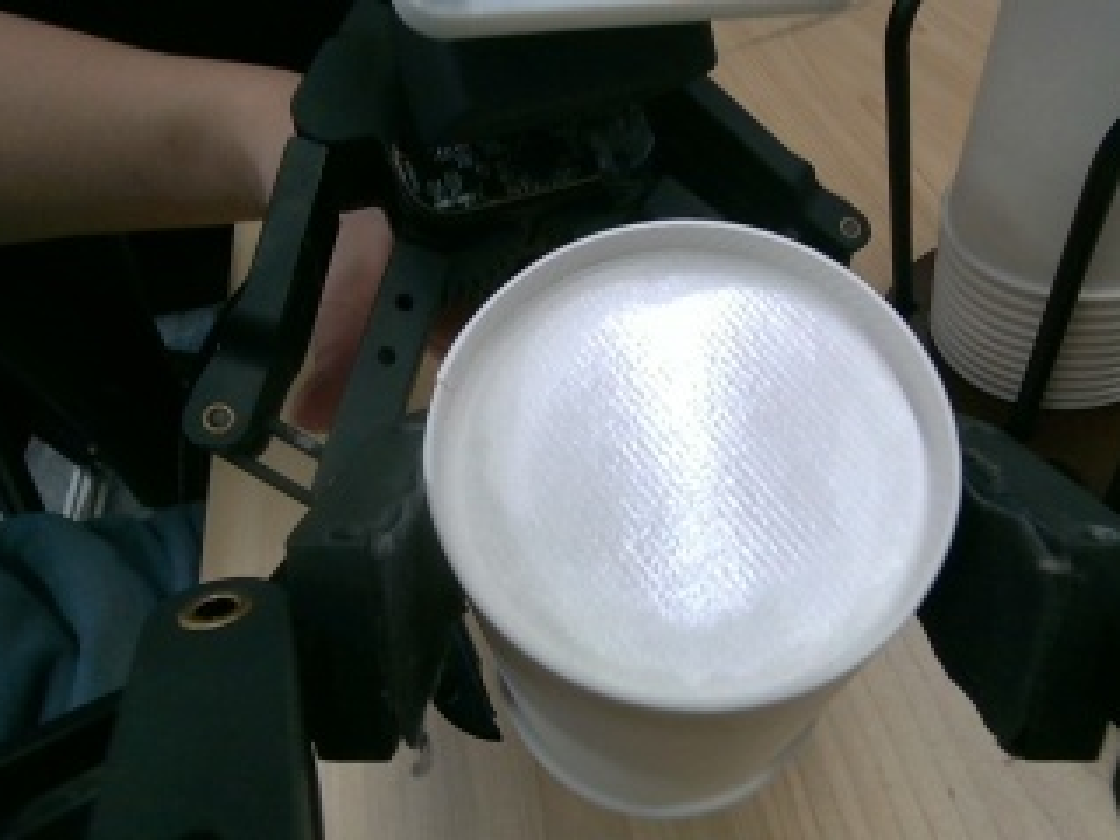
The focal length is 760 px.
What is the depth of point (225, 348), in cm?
13.6
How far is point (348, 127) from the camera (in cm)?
13.4
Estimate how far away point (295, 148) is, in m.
0.14
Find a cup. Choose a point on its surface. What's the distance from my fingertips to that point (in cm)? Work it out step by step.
Where the fingertips would meet: at (678, 464), depth: about 11.2 cm
Cup: at (694, 446), depth: about 7.9 cm
Forward = object depth - fingertip depth = 7.9 - 11.2 = -3.3 cm
Right of the fingertips: about -0.1 cm
Down from the fingertips: about -0.4 cm
Total distance = sqrt(forward^2 + right^2 + down^2) = sqrt((-3.3)^2 + (-0.1)^2 + (-0.4)^2) = 3.3 cm
